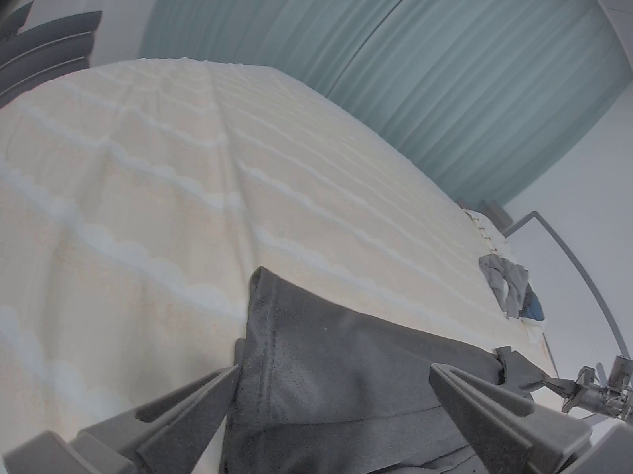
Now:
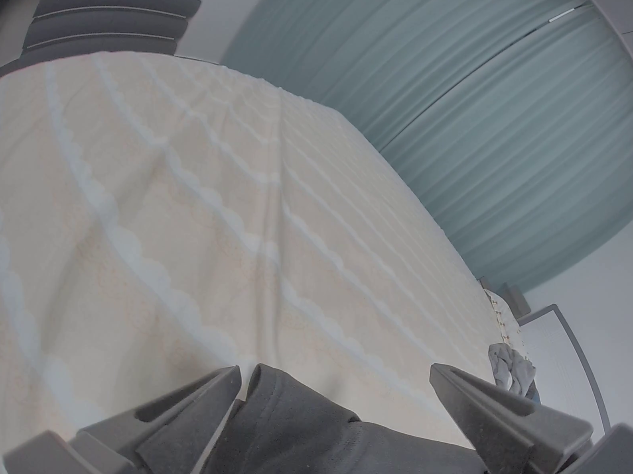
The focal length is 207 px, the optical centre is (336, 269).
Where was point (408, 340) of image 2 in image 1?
[395, 259]
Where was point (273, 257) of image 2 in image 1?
[239, 207]
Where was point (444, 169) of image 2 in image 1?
[397, 99]
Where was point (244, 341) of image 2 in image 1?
[232, 287]
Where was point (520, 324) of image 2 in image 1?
[505, 235]
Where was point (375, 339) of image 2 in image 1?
[361, 262]
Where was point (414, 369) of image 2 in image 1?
[407, 285]
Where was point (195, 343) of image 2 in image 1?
[186, 302]
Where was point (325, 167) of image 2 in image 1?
[271, 120]
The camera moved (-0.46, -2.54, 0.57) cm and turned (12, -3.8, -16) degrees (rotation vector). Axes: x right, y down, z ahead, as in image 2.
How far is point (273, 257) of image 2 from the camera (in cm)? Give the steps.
Same point in image 1: (239, 207)
Lens distortion: too large to triangulate
Depth by eye ≈ 16.2 cm
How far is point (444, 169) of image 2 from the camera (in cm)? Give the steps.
Same point in image 1: (397, 99)
Lens distortion: too large to triangulate
Depth by eye ≈ 120.2 cm
